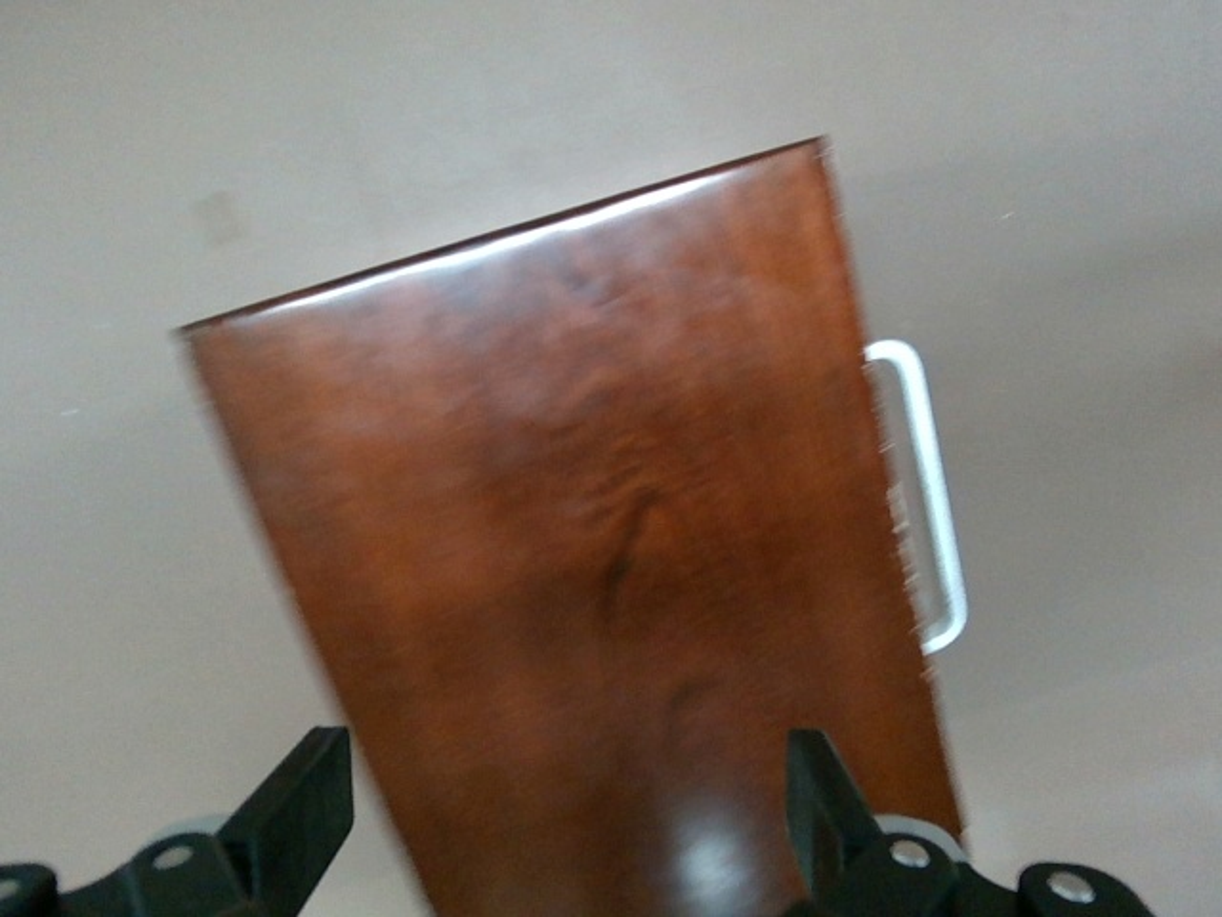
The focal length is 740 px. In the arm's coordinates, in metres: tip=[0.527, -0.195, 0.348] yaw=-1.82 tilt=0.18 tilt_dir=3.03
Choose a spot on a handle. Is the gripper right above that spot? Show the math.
Handle: at (898, 354)
Spot straight below the gripper: (582, 525)
Gap right in the picture ≈ 0.211 m
Gap up in the picture ≈ 0.042 m
Picture right, in the arm's axes = (cos(yaw), sin(yaw)) = (cos(-1.82), sin(-1.82)) = (-0.247, -0.969)
Picture up, in the arm's axes = (-sin(yaw), cos(yaw)) = (0.969, -0.247)
Move = gap right × picture right + gap up × picture up = 0.211 × (-0.247, -0.969) + 0.042 × (0.969, -0.247) = (-0.011, -0.215) m
Target = tip + move = (0.527, -0.195) + (-0.011, -0.215) = (0.516, -0.410) m
Length of the move = √((-0.011)² + (-0.215)²) = 0.215 m
Lined up (within 0.02 m)? 0.215 ≥ 0.02, so no
